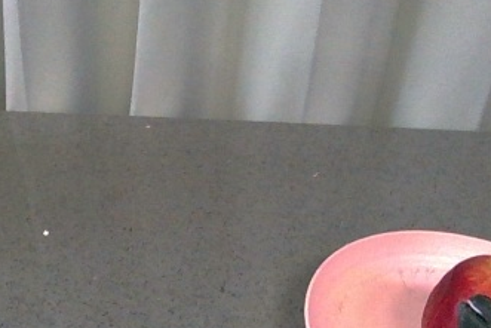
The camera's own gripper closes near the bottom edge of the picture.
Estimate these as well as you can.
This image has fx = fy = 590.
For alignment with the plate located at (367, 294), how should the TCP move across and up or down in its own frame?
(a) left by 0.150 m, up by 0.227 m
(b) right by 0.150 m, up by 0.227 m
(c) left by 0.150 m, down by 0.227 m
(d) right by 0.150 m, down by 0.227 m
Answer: d
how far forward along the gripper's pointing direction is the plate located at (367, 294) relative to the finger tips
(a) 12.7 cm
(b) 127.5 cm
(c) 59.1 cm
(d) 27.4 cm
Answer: d
